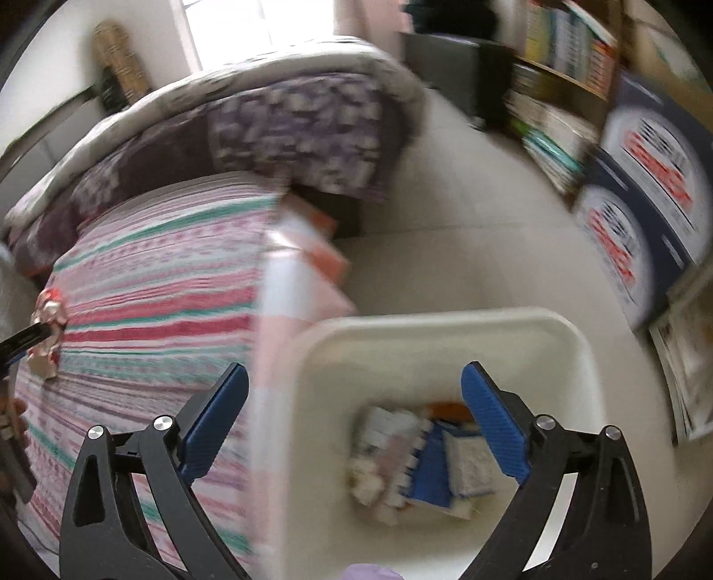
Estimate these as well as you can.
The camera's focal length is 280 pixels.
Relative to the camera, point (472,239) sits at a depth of 56.9 cm.
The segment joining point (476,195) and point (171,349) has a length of 73.3 cm.
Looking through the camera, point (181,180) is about 38.5 cm away.
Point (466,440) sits 31.0 cm from the camera.
